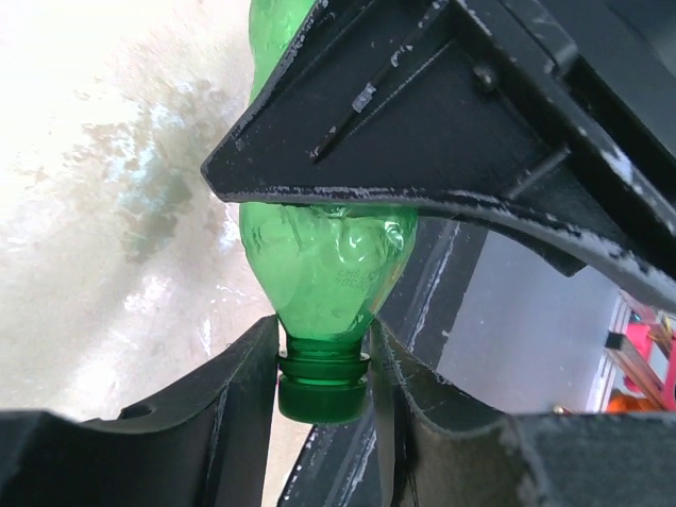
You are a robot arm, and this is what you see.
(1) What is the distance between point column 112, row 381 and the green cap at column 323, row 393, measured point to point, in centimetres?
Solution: About 17.9 centimetres.
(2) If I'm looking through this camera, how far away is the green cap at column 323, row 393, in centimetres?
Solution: About 12.6 centimetres.
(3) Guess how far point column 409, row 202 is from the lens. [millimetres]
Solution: About 97 millimetres.
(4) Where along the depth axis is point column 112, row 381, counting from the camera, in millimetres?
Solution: About 245 millimetres.
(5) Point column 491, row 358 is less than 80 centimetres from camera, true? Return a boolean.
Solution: True
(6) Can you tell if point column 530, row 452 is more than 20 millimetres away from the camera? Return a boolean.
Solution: True
